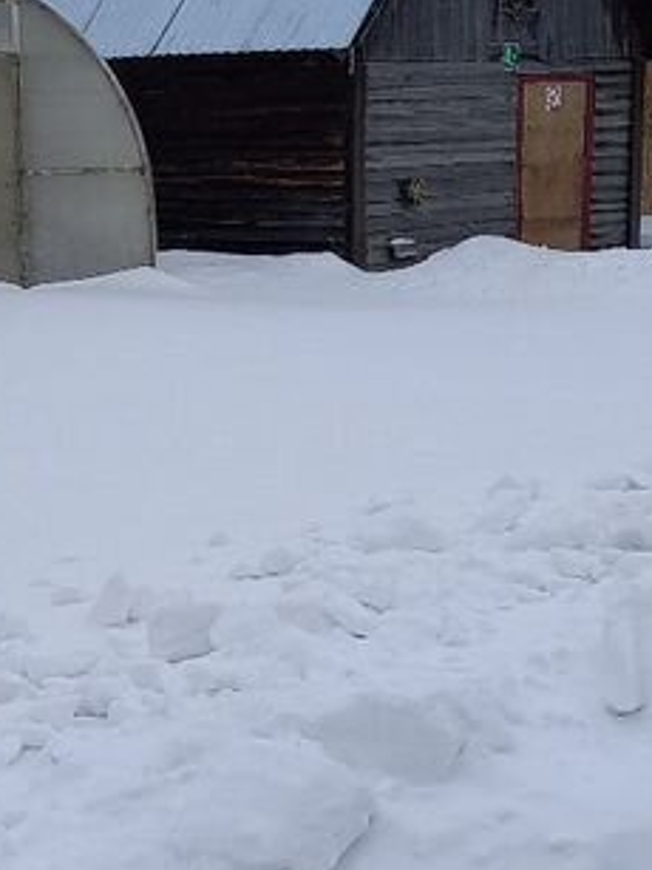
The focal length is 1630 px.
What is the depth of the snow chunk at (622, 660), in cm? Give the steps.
Endpoints: (622, 599), (626, 720)
True span ≈ 33.3 cm
Apparent span = √((626 − 622)² + (720 − 599)²) = 121 px
Distance = focal length × true span ÷ apparent span = 1630 × 33.3 ÷ 121 = 448.6 cm
